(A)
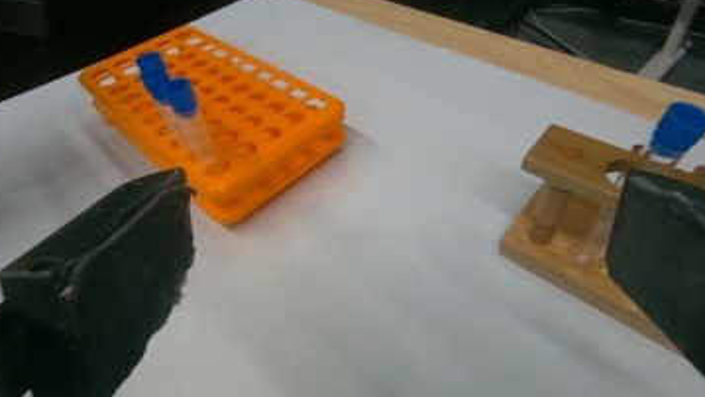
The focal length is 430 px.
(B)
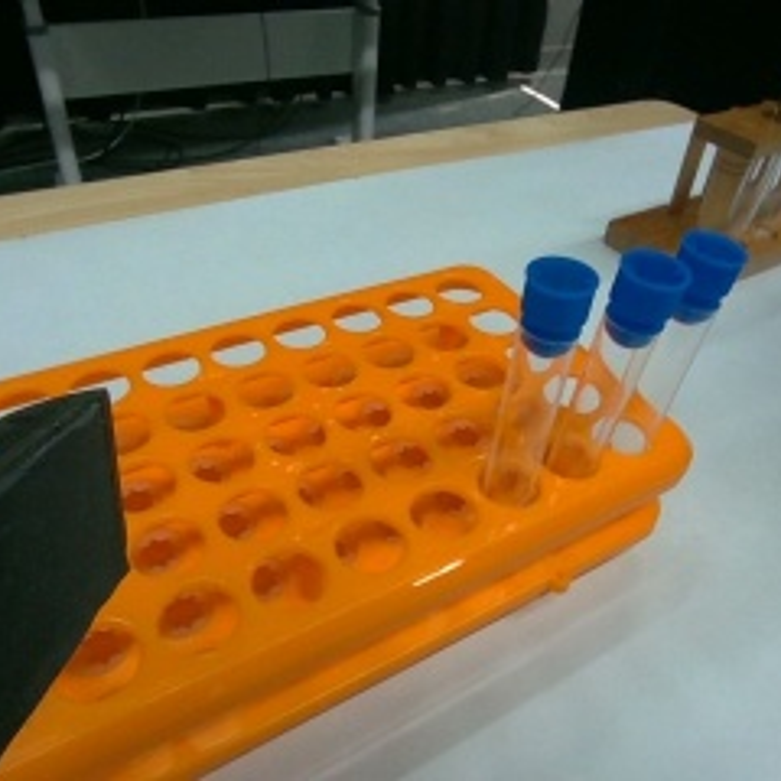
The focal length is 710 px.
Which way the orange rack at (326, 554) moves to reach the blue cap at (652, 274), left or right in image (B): right.
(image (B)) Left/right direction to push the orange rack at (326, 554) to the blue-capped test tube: right.
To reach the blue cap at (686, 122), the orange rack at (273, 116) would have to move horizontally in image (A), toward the right.
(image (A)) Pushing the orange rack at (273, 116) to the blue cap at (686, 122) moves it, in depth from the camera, closer
